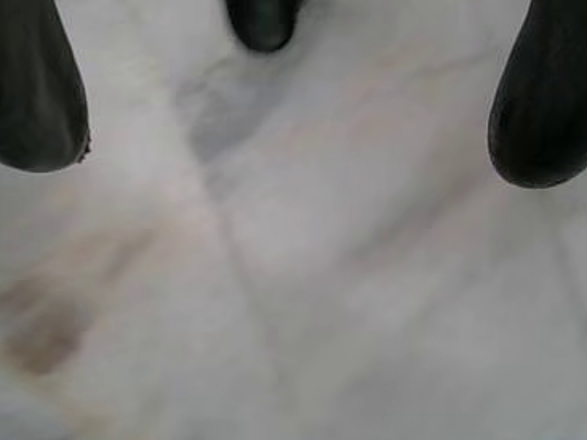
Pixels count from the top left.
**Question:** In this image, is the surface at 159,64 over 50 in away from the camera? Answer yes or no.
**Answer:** no

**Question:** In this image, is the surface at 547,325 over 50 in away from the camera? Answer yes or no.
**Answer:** no

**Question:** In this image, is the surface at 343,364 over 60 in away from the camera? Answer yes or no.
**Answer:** no

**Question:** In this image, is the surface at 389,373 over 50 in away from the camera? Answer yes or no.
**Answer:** no

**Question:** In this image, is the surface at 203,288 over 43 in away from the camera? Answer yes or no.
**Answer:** no

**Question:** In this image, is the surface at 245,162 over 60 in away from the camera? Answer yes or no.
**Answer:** no

